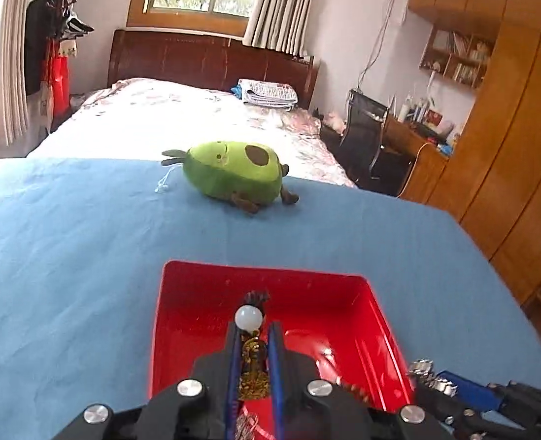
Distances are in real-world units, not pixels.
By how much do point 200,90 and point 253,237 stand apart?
2.129m

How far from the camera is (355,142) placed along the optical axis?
239.0cm

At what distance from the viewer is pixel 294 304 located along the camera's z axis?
382 mm

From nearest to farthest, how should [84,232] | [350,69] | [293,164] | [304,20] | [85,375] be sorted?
[85,375]
[84,232]
[293,164]
[304,20]
[350,69]

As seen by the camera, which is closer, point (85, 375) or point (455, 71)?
point (85, 375)

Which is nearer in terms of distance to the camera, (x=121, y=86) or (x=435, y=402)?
(x=435, y=402)

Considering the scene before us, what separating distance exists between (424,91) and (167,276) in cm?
331.3

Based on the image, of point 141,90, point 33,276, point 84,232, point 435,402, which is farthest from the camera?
point 141,90

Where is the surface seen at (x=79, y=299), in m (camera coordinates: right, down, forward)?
(-0.233, 0.090, 0.307)

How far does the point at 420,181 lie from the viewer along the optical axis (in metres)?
2.207

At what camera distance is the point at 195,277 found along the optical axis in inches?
13.04

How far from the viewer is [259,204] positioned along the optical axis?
57.1 cm

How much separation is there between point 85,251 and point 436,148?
2405 mm

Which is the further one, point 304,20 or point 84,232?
point 304,20

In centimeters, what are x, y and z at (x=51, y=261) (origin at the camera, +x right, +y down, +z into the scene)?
(-30.2, 4.8, 33.8)

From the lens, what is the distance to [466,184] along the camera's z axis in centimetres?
176.9

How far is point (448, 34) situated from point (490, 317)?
301.1 cm

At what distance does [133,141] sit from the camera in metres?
1.395

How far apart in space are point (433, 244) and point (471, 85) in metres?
2.425

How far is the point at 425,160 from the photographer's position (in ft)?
7.108

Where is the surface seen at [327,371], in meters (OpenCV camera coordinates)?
(0.071, 0.177, 0.323)

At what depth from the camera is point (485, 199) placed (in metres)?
1.605

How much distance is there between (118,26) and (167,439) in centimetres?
287.6
